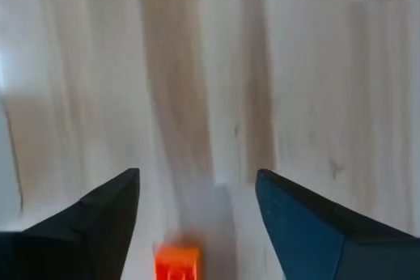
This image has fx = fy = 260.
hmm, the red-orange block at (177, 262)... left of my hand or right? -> left
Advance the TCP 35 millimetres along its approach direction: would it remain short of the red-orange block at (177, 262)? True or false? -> true
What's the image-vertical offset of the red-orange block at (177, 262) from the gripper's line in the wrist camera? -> 96 millimetres down
